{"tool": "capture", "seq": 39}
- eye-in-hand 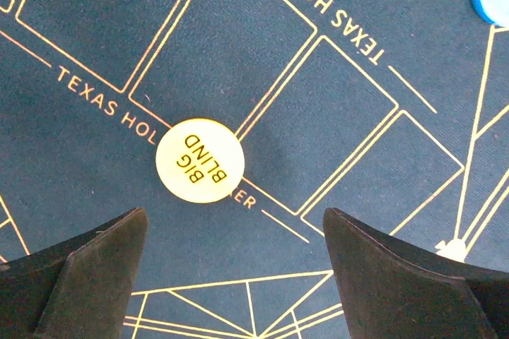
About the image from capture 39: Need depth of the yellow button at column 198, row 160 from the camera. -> ~6.9 inches
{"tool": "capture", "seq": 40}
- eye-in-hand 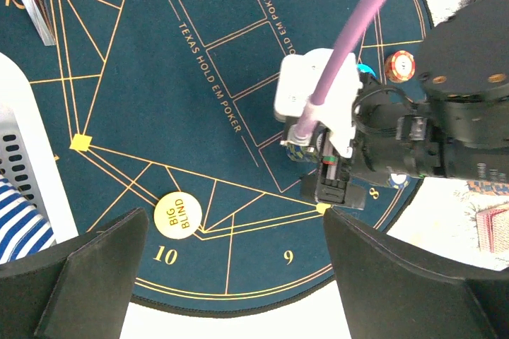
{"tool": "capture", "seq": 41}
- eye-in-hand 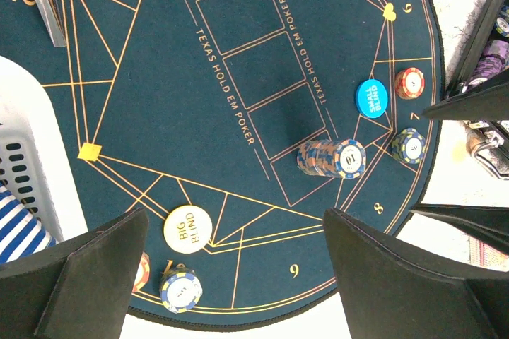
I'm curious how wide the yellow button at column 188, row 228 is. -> ~2.0 inches
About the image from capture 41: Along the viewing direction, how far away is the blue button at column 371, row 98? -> ~15.6 inches
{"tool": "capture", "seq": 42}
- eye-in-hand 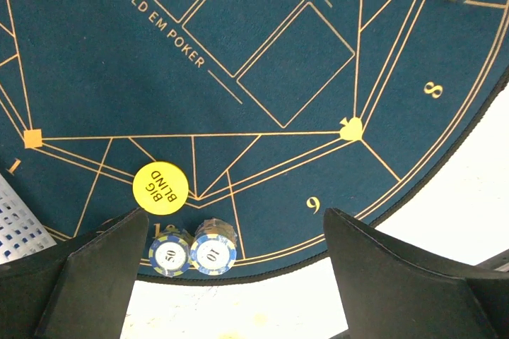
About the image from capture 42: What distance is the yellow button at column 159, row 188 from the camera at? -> ~11.0 inches
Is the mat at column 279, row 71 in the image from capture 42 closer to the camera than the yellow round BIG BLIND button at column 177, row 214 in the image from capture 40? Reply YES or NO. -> YES
